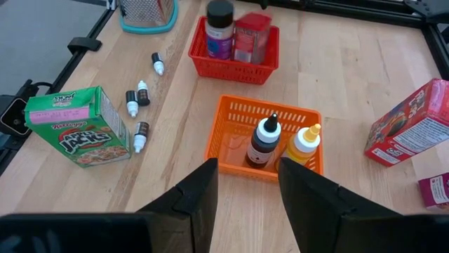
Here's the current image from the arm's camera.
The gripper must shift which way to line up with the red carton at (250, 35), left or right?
right
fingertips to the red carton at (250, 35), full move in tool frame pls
3.0cm to the right, 6.7cm up and 29.9cm forward
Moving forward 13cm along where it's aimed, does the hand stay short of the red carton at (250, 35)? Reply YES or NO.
YES
